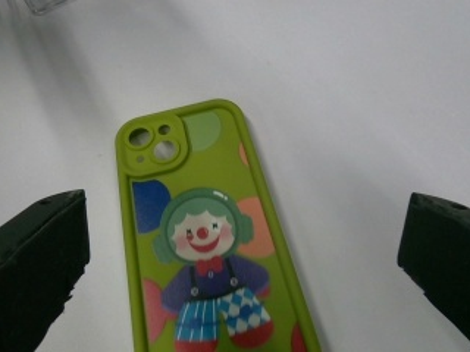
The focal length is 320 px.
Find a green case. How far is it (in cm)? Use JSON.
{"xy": [216, 299], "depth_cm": 14.0}
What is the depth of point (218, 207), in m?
0.160
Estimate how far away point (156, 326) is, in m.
0.137
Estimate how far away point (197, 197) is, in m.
0.163
